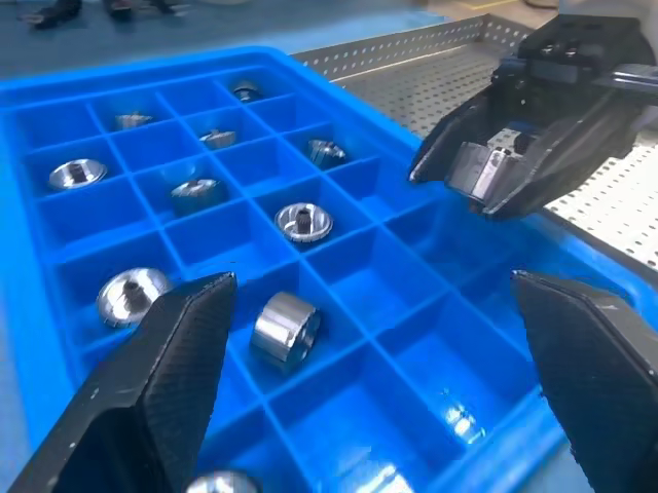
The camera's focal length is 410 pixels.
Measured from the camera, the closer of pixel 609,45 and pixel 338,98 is pixel 609,45.
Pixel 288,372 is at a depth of 19.4 cm.
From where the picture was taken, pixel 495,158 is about 16.5 cm away.
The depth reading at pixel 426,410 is 16.6 cm.
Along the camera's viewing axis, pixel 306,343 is 19.9 cm out.
